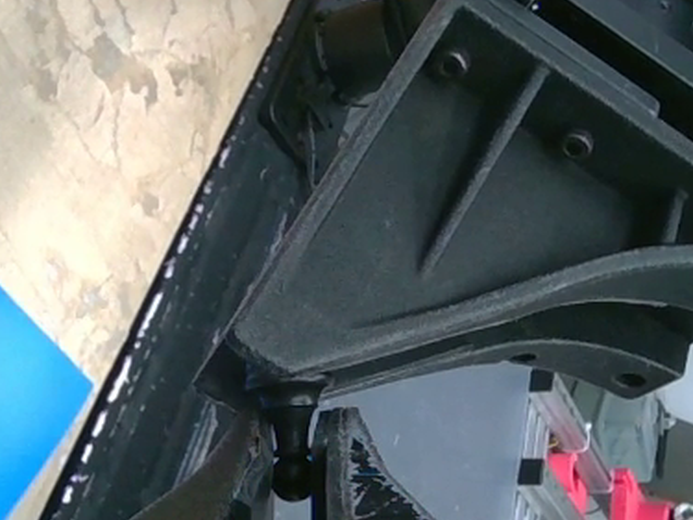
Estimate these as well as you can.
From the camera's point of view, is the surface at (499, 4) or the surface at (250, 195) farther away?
the surface at (250, 195)
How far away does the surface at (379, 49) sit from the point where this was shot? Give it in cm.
53.8 cm
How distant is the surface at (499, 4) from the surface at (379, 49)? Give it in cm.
39.4 cm
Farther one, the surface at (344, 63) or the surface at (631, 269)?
the surface at (344, 63)
